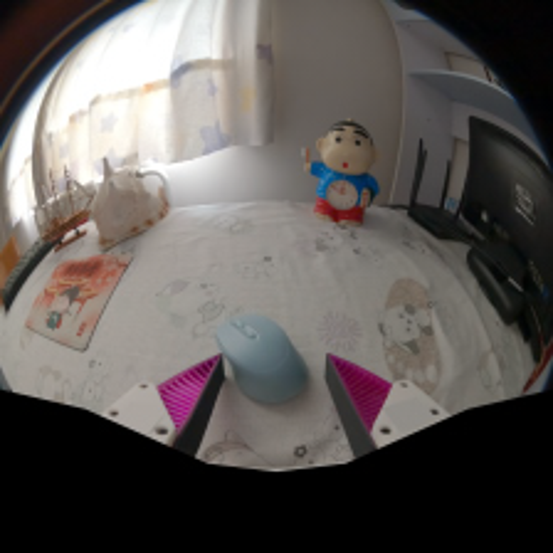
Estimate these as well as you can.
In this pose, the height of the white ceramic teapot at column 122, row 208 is 137mm.
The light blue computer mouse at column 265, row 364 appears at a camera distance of 161mm.
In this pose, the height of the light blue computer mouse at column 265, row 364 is 41mm.
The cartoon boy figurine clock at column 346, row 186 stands 200mm high.
